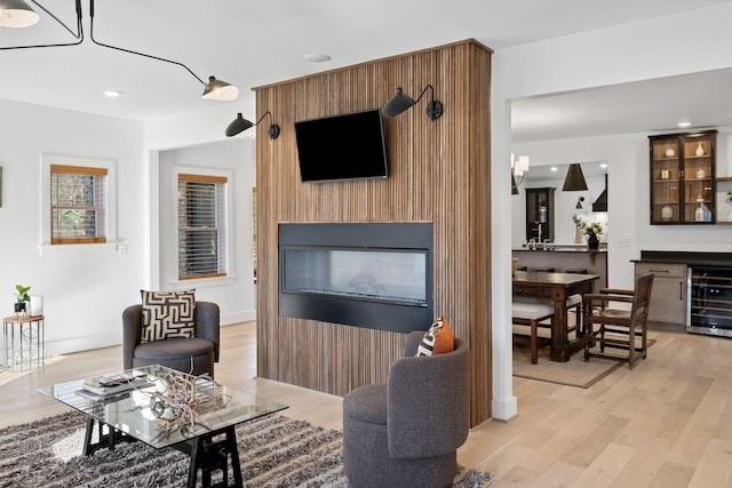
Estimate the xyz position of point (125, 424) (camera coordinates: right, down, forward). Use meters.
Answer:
(-1.11, 0.83, 2.65)

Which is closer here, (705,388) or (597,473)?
(597,473)

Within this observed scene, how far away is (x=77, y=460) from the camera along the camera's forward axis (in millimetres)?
3123

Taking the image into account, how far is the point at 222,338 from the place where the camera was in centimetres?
661

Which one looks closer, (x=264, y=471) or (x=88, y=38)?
(x=264, y=471)

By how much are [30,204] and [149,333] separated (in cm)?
231

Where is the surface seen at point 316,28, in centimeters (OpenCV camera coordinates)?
(-30, -130, 344)

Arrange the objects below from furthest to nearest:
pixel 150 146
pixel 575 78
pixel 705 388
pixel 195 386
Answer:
pixel 150 146 → pixel 705 388 → pixel 575 78 → pixel 195 386

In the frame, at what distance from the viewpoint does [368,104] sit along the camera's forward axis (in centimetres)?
411

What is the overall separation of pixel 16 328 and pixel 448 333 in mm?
4677

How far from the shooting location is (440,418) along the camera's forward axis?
8.62 feet

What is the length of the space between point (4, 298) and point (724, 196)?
26.5 ft

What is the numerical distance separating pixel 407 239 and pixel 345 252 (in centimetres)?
59

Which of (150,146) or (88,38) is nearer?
(88,38)

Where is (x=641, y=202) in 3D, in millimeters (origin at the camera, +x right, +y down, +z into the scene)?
(3619, -542, 7551)

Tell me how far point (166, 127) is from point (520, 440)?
4794 mm

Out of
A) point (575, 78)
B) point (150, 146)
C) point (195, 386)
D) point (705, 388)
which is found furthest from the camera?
point (150, 146)

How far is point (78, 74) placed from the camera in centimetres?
454

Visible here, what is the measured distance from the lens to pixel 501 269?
149 inches

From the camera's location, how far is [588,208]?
11438 millimetres

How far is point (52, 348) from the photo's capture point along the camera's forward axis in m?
5.82

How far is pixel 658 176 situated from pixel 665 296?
5.08 feet

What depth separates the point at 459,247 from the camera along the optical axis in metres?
3.65
